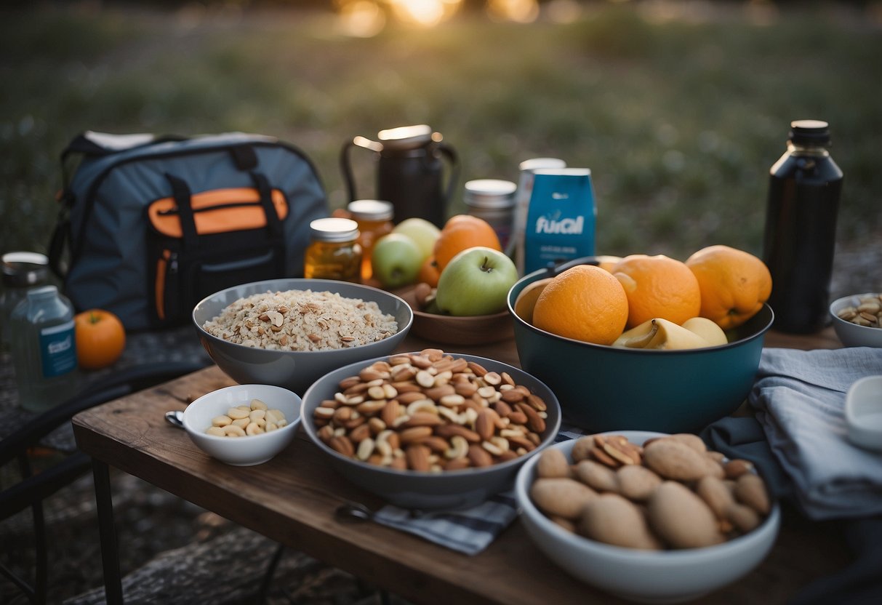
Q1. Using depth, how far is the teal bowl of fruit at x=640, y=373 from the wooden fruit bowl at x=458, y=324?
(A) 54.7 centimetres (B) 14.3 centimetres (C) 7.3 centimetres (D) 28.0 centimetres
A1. D

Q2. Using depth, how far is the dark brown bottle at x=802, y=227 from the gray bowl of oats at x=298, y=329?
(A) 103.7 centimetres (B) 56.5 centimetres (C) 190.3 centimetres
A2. B

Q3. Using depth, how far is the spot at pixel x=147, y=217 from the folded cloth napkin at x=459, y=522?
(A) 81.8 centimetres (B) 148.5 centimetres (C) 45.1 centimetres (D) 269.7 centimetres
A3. A

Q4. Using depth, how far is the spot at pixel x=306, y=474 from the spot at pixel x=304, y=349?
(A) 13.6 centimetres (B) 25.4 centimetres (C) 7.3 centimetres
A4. A

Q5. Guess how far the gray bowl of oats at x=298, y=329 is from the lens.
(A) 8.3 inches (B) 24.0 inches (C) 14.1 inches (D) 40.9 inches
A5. D

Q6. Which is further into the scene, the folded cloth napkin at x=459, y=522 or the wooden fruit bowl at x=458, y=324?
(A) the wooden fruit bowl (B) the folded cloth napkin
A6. A

